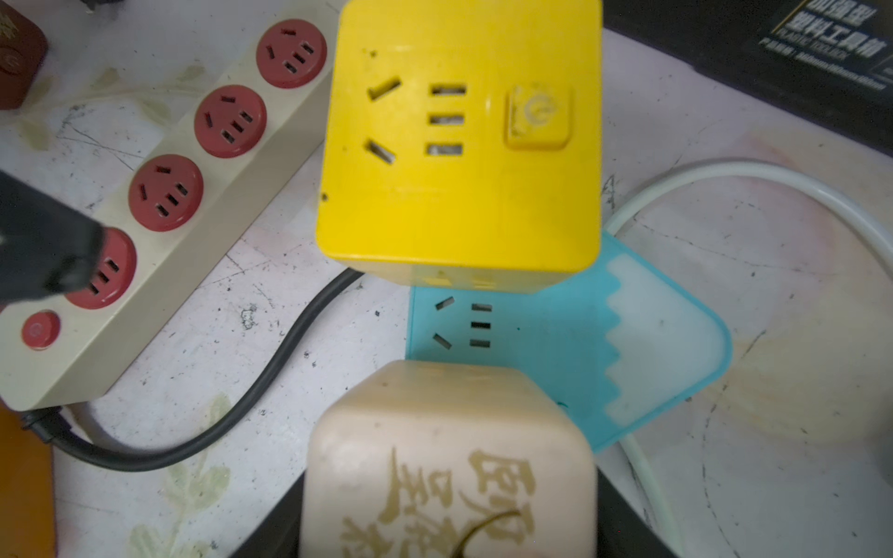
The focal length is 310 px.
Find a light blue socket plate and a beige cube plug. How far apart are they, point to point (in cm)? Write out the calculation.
Light blue socket plate: at (618, 343), depth ≈ 11.9 cm
Beige cube plug: at (451, 466), depth ≈ 5.7 cm
Gap in the image plane ≈ 6.6 cm
Depth gap = 11.9 − 5.7 = 6.2 cm
Straight-line distance = √(gap in the image plane² + depth gap²) = √(6.6² + 6.2²) = 9.1 cm
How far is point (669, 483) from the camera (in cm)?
14.7
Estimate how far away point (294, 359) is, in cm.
16.6
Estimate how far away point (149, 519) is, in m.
0.157
